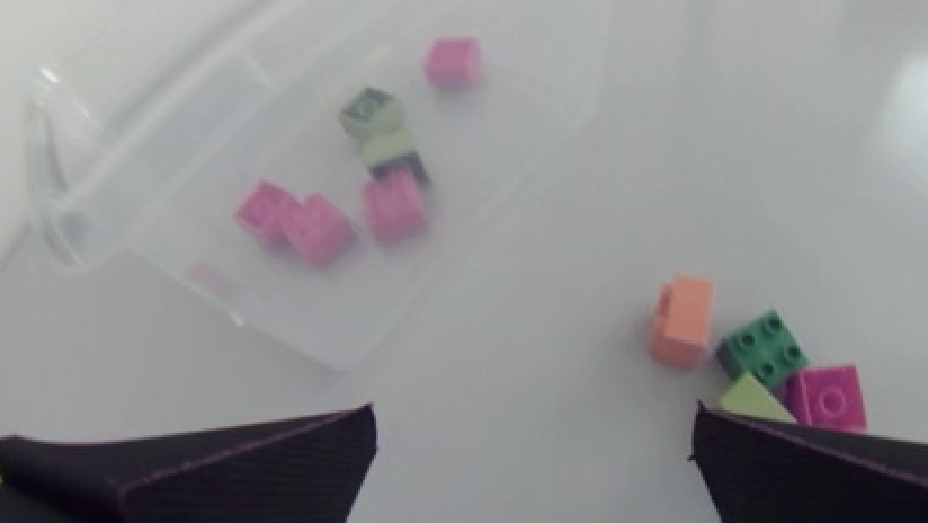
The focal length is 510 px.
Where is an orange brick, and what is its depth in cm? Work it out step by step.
Location: (685, 296)
Edges: (674, 363), (693, 277)
Size in pixels = sqrt((693 - 674)^2 + (363 - 277)^2) = 88 px
True size ≈ 3.9 cm
Distance from the camera = focal length * true size / size in pixels = 510 * 3.9 / 88 = 22.6 cm
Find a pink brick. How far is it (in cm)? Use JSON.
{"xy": [827, 397], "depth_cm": 20.1}
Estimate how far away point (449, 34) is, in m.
0.163
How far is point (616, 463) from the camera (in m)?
0.215
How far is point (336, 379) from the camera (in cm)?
24.7
